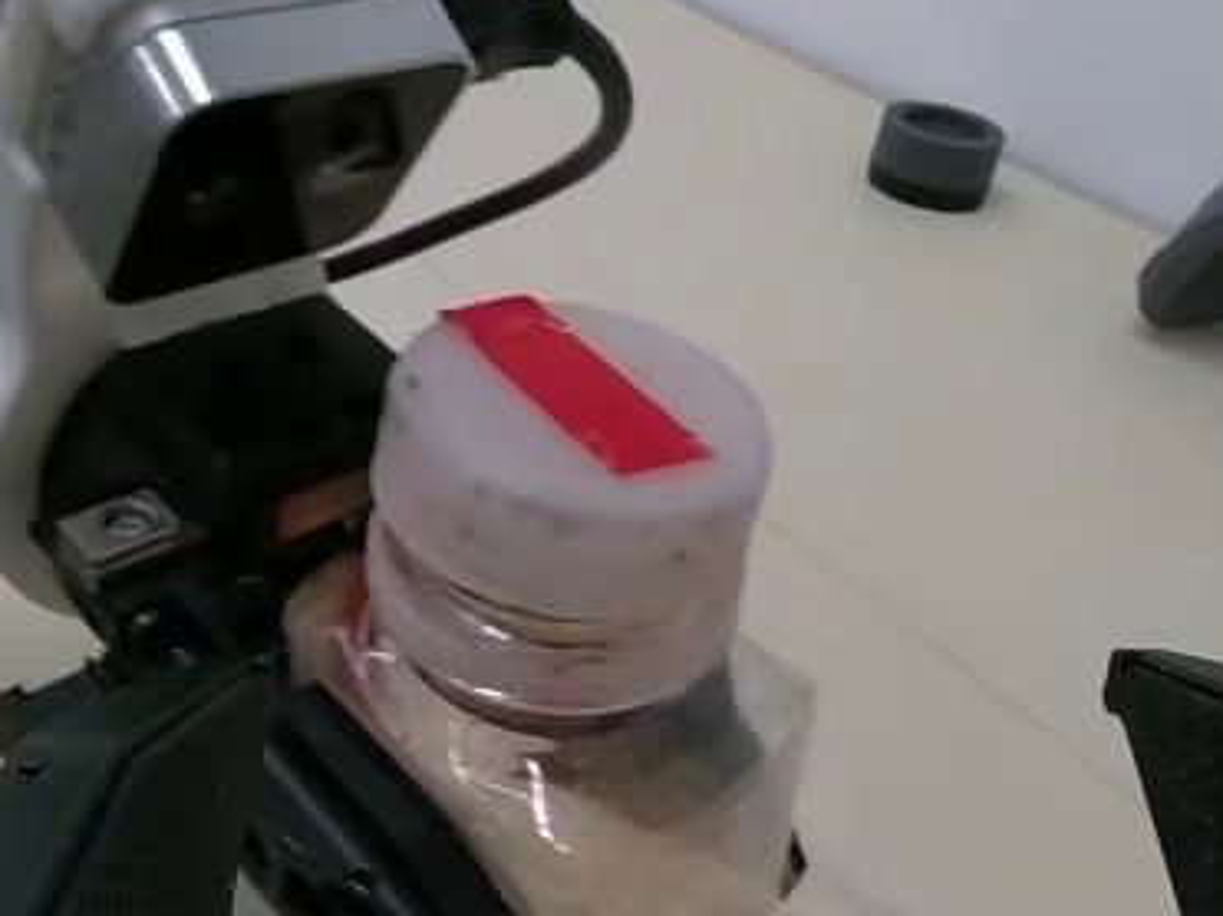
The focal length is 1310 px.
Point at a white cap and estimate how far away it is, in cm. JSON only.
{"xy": [565, 459], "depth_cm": 11.4}
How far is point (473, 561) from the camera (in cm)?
11.6
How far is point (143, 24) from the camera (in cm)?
12.6
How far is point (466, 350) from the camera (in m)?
0.125
